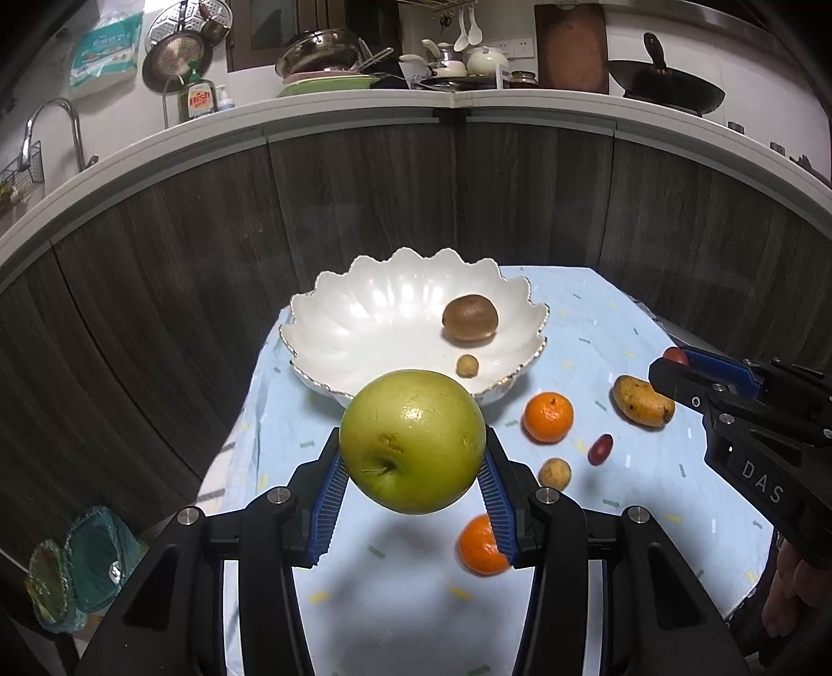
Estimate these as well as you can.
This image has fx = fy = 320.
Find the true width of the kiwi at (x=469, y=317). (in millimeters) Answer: 65 mm
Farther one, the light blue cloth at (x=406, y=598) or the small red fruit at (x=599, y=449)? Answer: the small red fruit
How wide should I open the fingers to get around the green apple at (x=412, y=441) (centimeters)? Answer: 4.5 cm
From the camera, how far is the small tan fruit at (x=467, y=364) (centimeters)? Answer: 31.9 cm
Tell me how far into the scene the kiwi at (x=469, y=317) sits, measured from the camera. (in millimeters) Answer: 348 mm
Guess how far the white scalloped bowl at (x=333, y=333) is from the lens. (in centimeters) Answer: 38.0 cm
